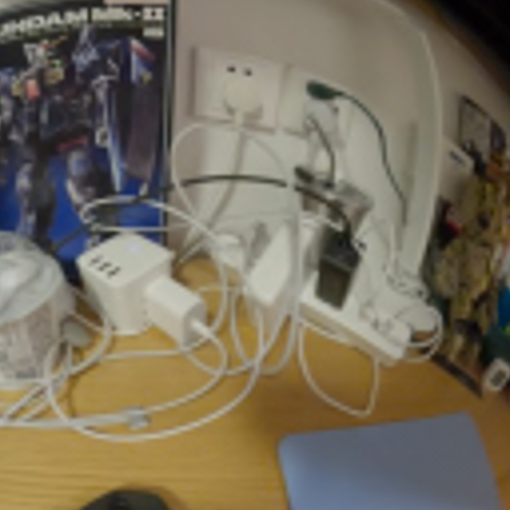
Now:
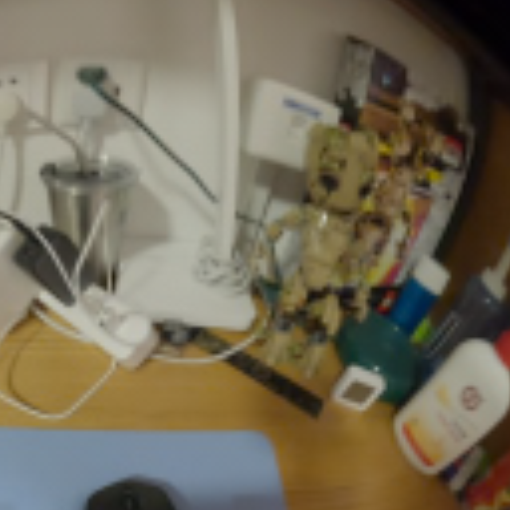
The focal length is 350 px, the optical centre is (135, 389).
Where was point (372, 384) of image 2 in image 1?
[505, 371]
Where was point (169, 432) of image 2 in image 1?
[430, 417]
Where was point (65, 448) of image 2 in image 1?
[383, 440]
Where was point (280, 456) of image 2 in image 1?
[477, 428]
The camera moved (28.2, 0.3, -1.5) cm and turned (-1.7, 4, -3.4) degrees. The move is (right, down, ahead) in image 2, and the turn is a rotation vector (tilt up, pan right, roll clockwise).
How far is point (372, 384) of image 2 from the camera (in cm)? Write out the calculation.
Same point in image 1: (505, 371)
Lens distortion: too large to triangulate
Depth ≈ 33.1 cm
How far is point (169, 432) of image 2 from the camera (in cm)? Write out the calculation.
Same point in image 1: (430, 417)
Lens distortion: too large to triangulate
Depth ≈ 32.6 cm
